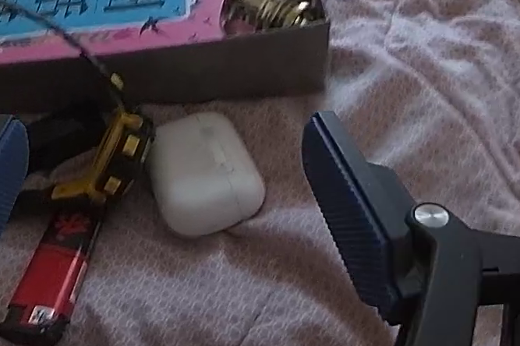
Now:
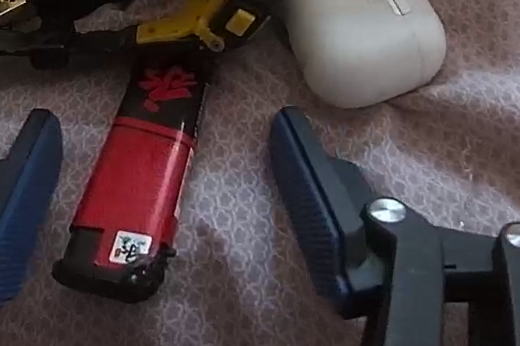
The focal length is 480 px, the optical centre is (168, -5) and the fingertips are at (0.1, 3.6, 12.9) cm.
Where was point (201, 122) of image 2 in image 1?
[93, 247]
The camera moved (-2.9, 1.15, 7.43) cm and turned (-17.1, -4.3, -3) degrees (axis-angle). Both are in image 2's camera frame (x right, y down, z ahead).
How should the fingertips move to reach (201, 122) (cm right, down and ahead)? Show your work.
Match in image 1: (93, 247)
Lens distortion: too large to triangulate
Estimated depth ≈ 12.5 cm
Right of the camera = (x - centre x) * depth / focal length = (201 - 168) * 12.5 / 480 = 0.9 cm
Down from the camera = (y - centre y) * depth / focal length = (122 - (-5)) * 12.5 / 480 = 3.3 cm
From the fingertips = (right, down, depth) - fingertips = (0.9, 3.3, 12.5) - (0.1, 3.6, 12.9) = (0.8, -0.3, -0.4) cm
Would the fingertips close on that exact spot? yes
